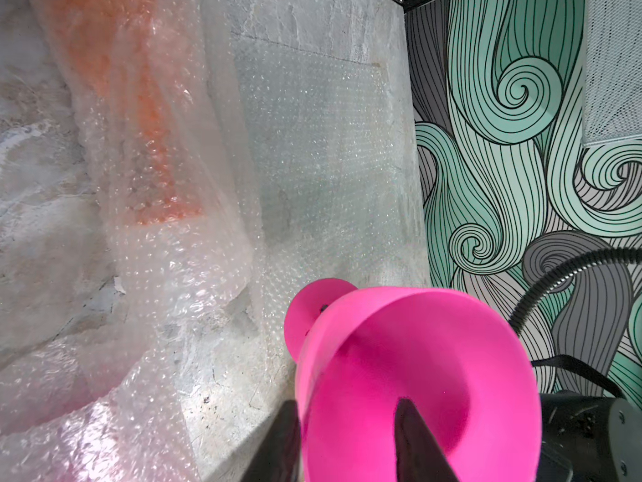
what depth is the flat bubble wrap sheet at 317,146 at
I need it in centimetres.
around 39.9 cm
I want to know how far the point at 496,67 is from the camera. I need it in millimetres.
around 541 mm
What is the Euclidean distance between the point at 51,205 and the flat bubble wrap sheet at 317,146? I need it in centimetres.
around 26.7 cm
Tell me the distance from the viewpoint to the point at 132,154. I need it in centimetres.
around 20.2 cm
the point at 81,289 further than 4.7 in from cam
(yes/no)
yes
